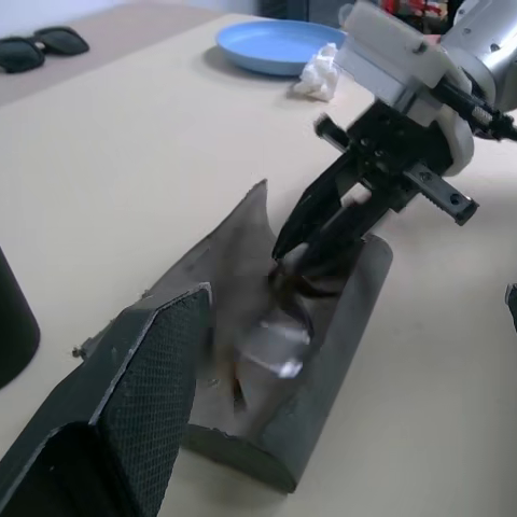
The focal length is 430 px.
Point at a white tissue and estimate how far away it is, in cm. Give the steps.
Location: (321, 72)
Endpoints: (306, 65), (338, 75)
Size in the image = √((338 − 306)² + (75 − 65)²) = 34 px
Real size ≈ 3.8 cm
Distance from the camera = focal length × real size ÷ size in the image = 430 × 3.8 ÷ 34 = 48.1 cm
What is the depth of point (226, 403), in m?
0.21
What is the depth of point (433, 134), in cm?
22.6
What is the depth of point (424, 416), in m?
0.21
